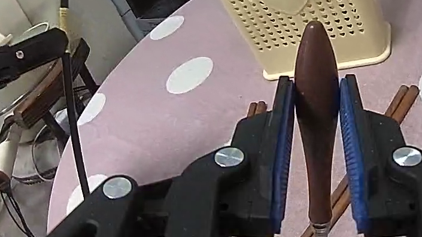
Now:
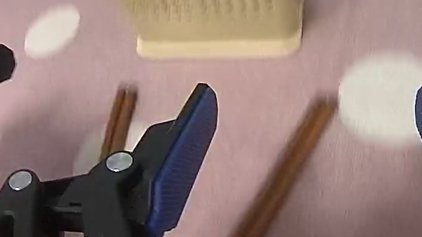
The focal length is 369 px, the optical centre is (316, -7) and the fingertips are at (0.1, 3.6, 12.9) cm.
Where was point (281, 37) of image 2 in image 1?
[374, 52]
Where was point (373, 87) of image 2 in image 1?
out of view
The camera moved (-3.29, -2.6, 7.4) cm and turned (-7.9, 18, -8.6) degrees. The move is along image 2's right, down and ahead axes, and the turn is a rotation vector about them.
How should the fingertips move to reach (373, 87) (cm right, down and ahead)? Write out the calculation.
In image 1: out of view, so can't triangulate
Depth by eye ≈ 23.4 cm
Right of the camera ≈ 3.7 cm
Down from the camera ≈ 6.1 cm
From the fingertips = (right, down, depth) − fingertips = (3.7, 6.1, 23.4) − (0.1, 3.6, 12.9) = (3.6, 2.5, 10.5) cm
Is that point where the fingertips would close? no
